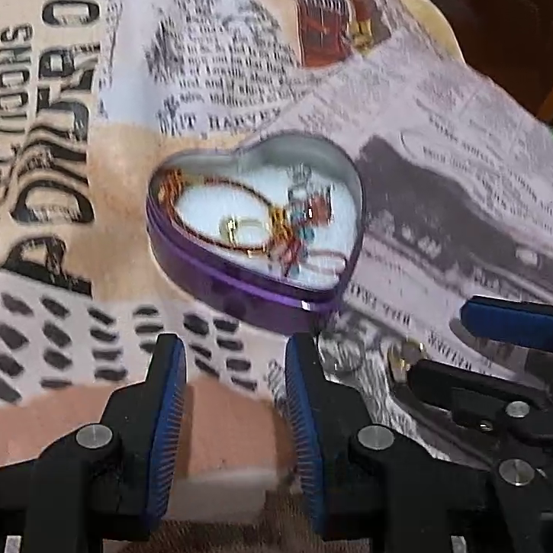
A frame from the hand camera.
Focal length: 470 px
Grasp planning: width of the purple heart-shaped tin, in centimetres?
9.2cm

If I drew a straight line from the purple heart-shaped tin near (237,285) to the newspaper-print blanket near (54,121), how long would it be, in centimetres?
13.8cm

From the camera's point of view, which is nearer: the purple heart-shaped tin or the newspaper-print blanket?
The purple heart-shaped tin

